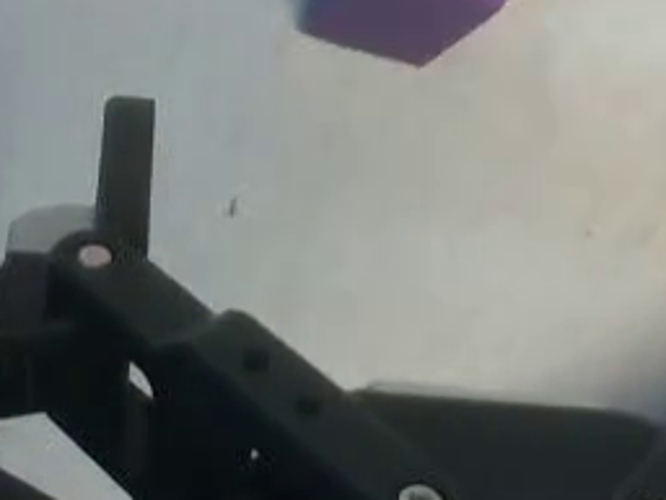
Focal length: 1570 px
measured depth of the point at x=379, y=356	39 centimeters
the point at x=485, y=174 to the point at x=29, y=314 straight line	20 centimeters
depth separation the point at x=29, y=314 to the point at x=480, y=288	21 centimeters
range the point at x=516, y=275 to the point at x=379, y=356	4 centimeters
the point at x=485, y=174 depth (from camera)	37 centimeters
